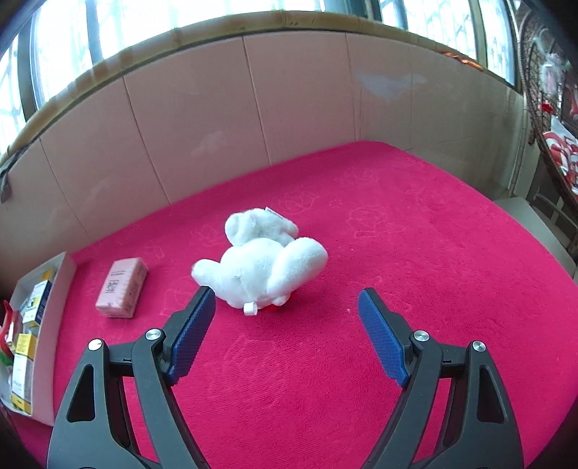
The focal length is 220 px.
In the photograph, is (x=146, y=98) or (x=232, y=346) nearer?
(x=232, y=346)

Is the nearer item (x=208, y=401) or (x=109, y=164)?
(x=208, y=401)

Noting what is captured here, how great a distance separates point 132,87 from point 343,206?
1.181ft

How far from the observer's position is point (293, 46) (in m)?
0.27

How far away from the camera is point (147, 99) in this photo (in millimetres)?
242

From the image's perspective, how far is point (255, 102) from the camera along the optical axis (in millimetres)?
315

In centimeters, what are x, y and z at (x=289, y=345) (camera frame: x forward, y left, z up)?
(15.8, -0.2, -8.4)

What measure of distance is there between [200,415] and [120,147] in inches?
14.68

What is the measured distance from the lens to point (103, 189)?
284 mm

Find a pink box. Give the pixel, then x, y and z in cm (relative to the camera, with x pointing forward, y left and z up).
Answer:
(121, 288), at (18.9, 17.9, -5.7)

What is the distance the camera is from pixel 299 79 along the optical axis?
312 mm

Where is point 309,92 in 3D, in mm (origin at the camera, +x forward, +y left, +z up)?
(333, -42, 253)

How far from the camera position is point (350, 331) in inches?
6.20

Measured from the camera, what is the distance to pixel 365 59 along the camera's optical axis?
0.32m

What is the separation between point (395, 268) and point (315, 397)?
0.13 metres

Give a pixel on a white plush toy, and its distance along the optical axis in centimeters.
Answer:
(259, 265), 16.6 centimeters

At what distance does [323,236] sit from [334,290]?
0.07m

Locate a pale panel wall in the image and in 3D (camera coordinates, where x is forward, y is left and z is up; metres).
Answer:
(252,108), at (0.319, 0.055, 0.209)

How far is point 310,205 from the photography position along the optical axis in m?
0.28

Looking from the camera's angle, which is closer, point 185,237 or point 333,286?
point 333,286
